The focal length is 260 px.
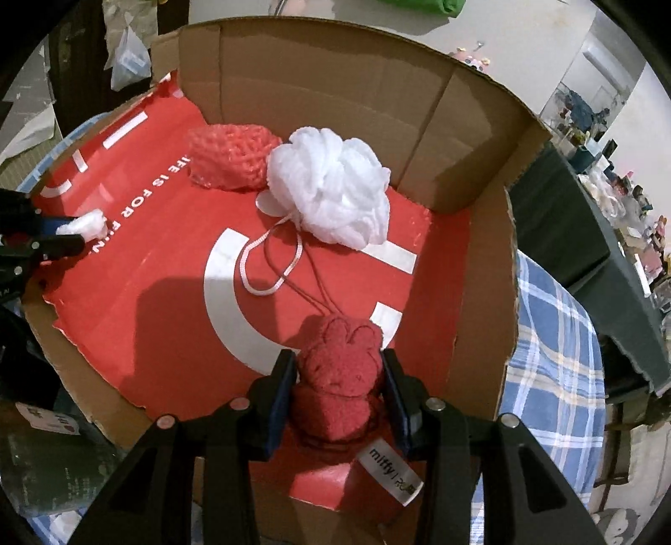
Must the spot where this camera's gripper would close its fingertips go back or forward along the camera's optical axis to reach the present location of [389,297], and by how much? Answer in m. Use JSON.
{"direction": "forward", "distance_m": 0.047}

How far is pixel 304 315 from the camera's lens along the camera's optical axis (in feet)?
0.51

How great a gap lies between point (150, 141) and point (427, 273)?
29.6cm

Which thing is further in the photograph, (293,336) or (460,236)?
(460,236)

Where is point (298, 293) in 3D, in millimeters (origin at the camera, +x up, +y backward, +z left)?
(-1, -162, 24)

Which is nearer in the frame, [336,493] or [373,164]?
[336,493]

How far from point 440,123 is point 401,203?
85mm

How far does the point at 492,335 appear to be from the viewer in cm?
10.5

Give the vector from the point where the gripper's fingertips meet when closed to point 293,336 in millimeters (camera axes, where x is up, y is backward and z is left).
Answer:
(10, -20, 26)

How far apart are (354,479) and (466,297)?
0.422 ft

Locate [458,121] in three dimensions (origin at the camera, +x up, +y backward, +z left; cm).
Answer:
(12.8, -14.6, -9.2)

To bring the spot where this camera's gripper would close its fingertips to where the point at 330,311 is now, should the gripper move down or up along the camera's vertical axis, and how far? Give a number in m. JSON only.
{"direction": "up", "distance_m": 0.024}

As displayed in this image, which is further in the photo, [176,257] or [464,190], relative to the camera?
[464,190]

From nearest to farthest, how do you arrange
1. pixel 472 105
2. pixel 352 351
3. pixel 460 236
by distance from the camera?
pixel 352 351 < pixel 472 105 < pixel 460 236

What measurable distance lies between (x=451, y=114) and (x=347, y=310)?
166mm

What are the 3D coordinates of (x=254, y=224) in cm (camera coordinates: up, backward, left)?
(4.9, -17.7, 5.9)

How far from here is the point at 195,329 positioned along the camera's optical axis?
13.6 cm

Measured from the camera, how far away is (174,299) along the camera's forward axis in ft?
0.46

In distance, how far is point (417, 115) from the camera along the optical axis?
6.25 inches

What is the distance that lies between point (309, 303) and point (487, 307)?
0.10 meters

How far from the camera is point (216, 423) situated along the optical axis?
0.215ft

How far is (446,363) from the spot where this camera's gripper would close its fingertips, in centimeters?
6.2

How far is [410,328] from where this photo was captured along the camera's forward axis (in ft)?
0.54

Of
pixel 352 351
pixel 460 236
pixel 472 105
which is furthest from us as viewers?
pixel 460 236

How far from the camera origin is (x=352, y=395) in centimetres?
9.1

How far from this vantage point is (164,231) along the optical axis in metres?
0.16
